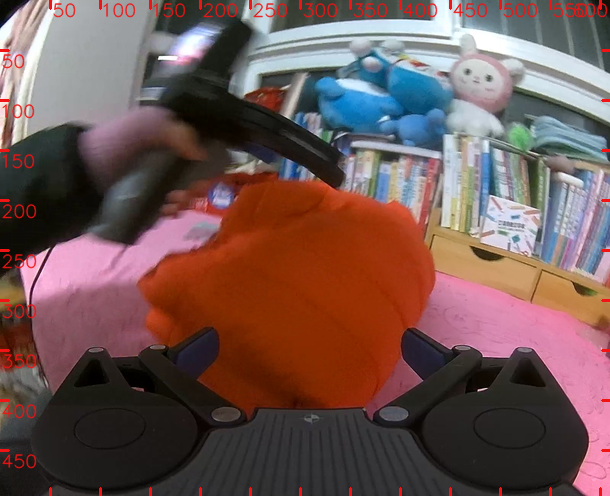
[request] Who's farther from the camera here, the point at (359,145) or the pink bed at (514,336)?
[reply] point at (359,145)
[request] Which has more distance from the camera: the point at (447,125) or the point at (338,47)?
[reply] point at (338,47)
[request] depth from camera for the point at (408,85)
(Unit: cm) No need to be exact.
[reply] 48
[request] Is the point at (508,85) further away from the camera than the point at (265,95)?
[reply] no
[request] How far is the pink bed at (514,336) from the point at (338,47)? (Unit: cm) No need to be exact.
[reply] 85
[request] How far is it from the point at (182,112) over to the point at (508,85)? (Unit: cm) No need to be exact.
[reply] 66
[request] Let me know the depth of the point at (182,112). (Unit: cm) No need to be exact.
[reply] 16
